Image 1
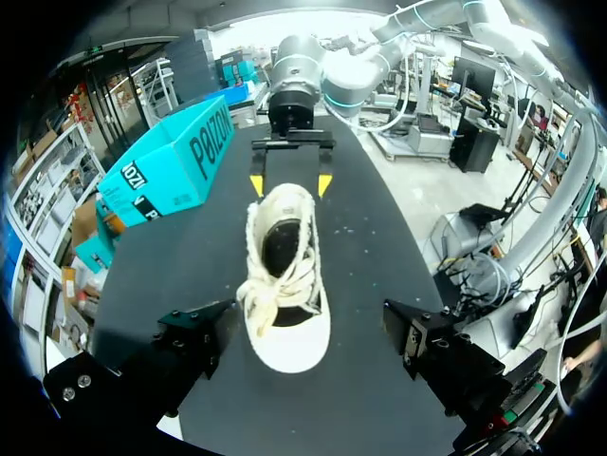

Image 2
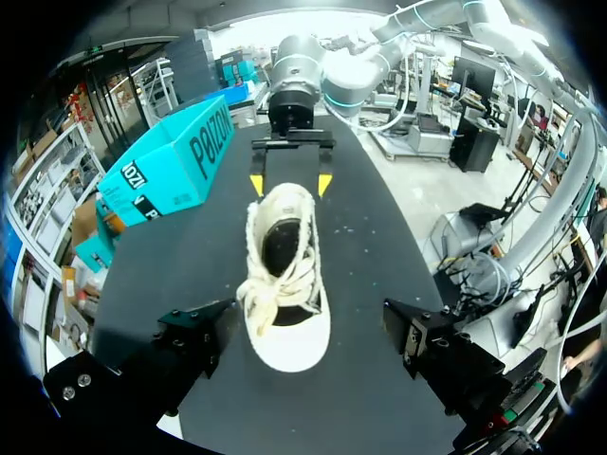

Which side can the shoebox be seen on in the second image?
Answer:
left
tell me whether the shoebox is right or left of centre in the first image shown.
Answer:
left
